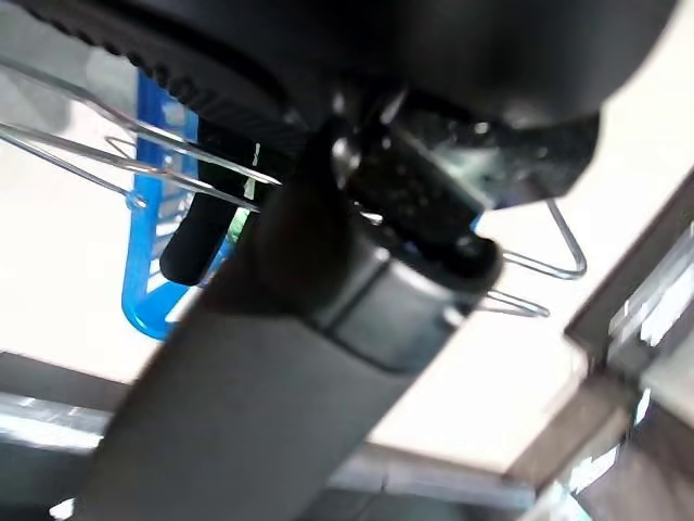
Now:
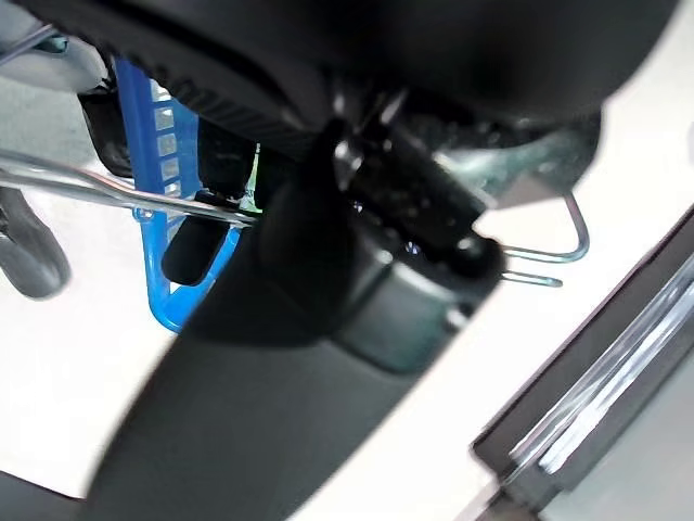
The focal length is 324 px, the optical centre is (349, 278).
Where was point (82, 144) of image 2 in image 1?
hidden
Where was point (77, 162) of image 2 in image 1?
hidden
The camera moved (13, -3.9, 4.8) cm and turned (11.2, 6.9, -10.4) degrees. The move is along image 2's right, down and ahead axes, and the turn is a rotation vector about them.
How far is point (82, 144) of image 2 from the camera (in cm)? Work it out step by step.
In image 1: hidden, so can't triangulate
Depth by eye ≈ 44.9 cm
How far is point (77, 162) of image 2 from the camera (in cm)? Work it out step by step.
In image 1: hidden, so can't triangulate
Depth by eye ≈ 45.7 cm
